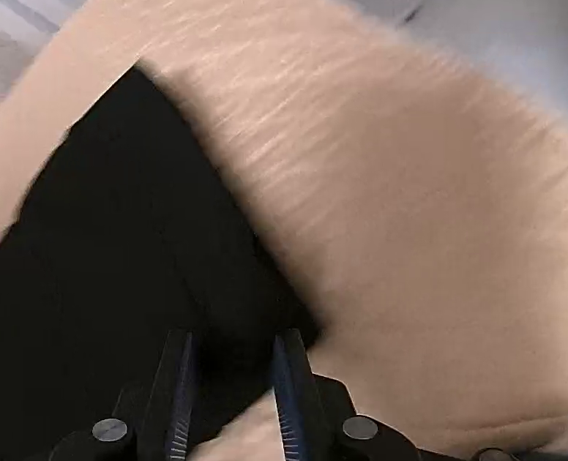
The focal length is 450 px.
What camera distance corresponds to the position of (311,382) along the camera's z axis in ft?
0.32

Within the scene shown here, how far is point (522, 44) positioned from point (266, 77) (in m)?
0.56

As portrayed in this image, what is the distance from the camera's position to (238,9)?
251 millimetres

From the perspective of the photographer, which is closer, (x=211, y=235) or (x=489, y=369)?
(x=489, y=369)

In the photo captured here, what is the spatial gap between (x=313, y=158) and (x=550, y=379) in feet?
0.38

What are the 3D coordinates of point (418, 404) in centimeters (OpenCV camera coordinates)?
(3.9, 4.9, 11.8)

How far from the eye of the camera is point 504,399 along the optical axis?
0.354ft

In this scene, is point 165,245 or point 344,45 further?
point 344,45

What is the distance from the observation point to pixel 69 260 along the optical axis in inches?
8.22

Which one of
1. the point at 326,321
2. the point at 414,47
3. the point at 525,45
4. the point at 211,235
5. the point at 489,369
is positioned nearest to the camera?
the point at 489,369

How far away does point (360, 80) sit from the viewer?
0.604ft

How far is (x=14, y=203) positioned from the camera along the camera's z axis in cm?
29.4

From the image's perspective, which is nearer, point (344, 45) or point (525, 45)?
point (344, 45)

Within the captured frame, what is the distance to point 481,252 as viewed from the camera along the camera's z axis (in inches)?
5.02

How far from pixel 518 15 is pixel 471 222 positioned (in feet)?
2.13

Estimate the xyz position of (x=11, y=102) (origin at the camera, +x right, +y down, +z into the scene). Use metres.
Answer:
(-0.292, -0.141, 0.408)

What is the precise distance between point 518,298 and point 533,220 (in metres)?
0.03

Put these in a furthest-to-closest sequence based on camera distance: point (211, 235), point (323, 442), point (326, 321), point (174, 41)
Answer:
point (174, 41), point (211, 235), point (326, 321), point (323, 442)

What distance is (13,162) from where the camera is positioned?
0.33m

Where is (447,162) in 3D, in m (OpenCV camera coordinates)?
(0.056, -0.023, 0.146)

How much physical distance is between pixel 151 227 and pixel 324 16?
0.475ft

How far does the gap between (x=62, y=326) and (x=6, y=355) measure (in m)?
0.06

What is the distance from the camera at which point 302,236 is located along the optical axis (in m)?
0.16
